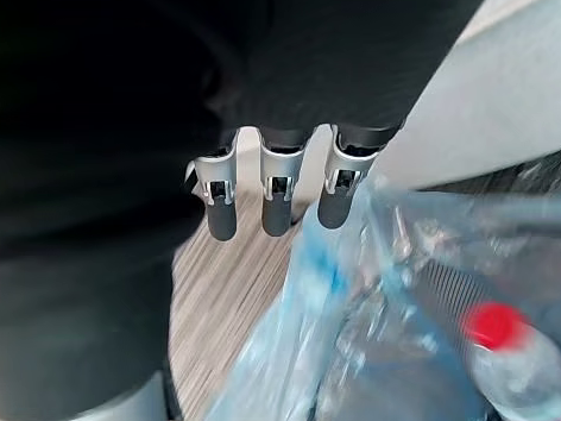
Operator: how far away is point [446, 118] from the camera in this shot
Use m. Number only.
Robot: 0.320
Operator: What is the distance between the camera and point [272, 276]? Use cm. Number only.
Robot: 66.8
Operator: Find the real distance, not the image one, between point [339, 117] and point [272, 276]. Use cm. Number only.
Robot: 60.8
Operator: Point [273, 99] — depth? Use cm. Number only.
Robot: 7.1
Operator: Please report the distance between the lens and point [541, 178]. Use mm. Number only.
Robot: 415
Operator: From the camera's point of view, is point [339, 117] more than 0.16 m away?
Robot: no
